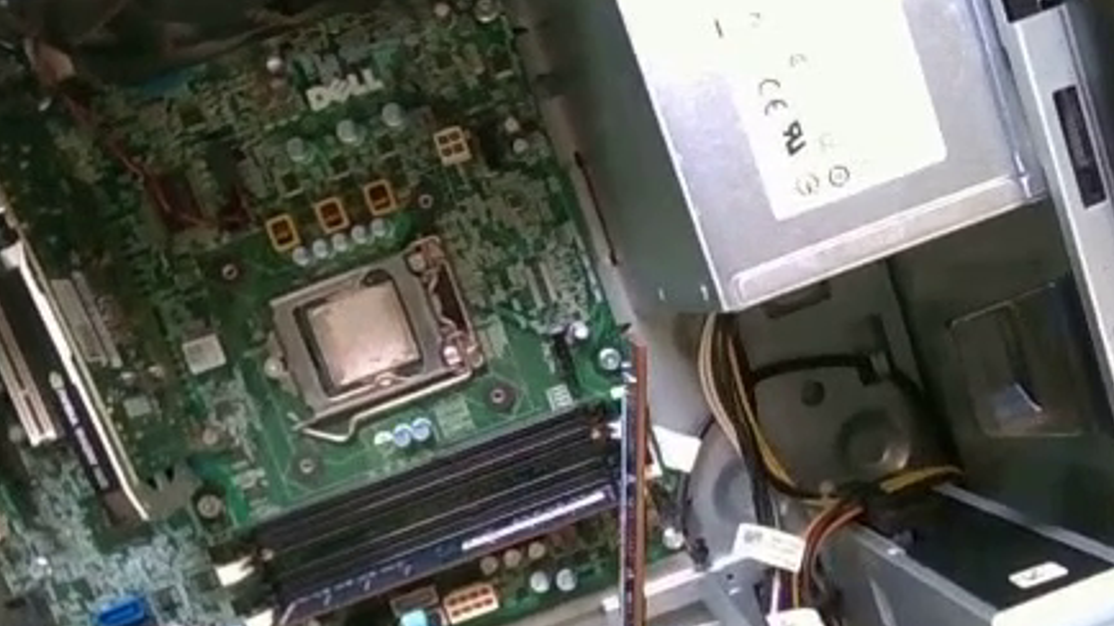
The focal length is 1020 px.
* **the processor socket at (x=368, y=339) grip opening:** 6.8 centimeters
